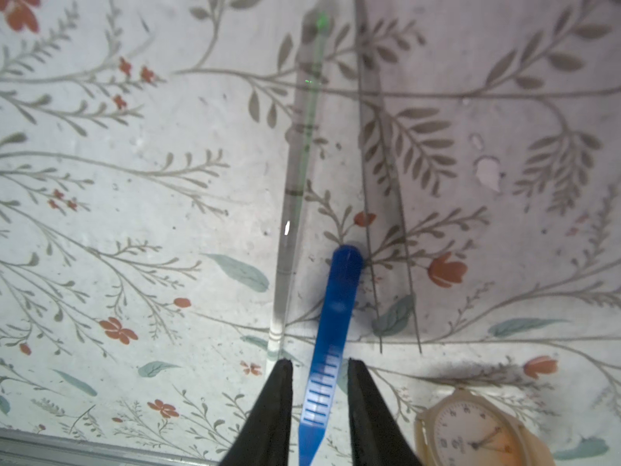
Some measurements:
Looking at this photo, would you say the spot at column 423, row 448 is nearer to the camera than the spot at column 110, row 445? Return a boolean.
true
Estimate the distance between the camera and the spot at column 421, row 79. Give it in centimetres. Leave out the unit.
6.2
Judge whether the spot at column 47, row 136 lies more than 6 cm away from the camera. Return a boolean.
true
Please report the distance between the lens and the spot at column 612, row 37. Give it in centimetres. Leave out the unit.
5.2
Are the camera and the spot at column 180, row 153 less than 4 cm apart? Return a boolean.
false
